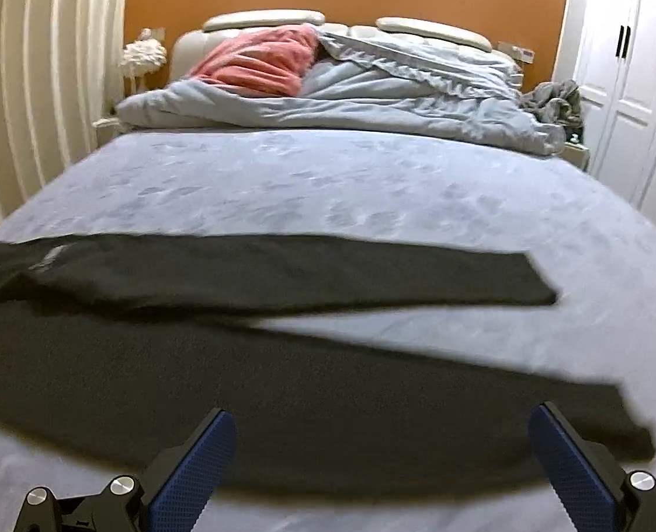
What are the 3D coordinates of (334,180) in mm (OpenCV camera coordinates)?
(10, -163, 670)

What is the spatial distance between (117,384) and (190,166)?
1.967 ft

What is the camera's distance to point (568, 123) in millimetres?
1645

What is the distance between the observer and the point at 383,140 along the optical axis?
0.966m

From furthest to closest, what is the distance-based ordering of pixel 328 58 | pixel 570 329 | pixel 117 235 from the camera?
pixel 328 58 > pixel 117 235 > pixel 570 329

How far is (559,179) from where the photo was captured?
33.12 inches

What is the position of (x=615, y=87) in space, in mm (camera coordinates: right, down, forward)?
(1488, -1047, 1298)

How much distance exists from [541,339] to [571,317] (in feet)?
0.253

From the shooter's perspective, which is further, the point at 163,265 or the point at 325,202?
the point at 325,202

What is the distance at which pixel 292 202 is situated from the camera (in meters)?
0.583

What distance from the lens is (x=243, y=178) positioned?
67.9 cm

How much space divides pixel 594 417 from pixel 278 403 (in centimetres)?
27.6

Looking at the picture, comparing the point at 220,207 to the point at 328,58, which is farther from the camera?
the point at 328,58

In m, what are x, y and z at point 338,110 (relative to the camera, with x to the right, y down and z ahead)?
(0.021, -0.511, 1.101)

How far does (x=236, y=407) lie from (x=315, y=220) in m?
0.325

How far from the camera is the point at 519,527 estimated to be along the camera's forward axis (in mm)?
168

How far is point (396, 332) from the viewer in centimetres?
33.4

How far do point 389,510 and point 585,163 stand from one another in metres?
2.179

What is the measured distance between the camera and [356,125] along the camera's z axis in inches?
42.19

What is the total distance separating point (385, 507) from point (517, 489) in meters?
0.099

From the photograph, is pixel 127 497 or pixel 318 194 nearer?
pixel 127 497

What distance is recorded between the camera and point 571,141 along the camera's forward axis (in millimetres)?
1678

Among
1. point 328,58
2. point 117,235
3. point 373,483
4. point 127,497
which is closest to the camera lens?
point 127,497
